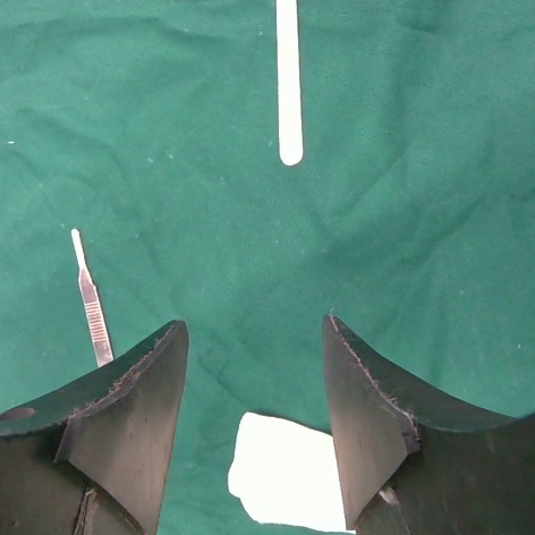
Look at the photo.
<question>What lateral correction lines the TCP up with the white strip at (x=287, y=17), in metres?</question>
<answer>Approximately 0.015m to the right.</answer>
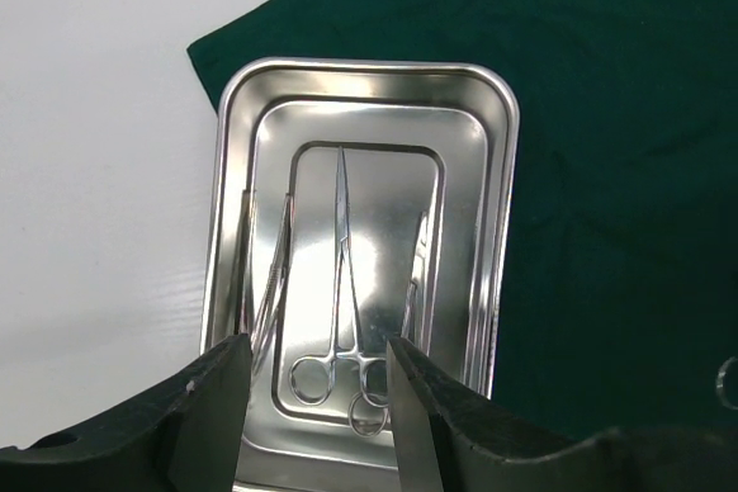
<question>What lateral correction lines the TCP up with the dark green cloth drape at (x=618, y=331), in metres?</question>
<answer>Approximately 0.171m to the right.</answer>
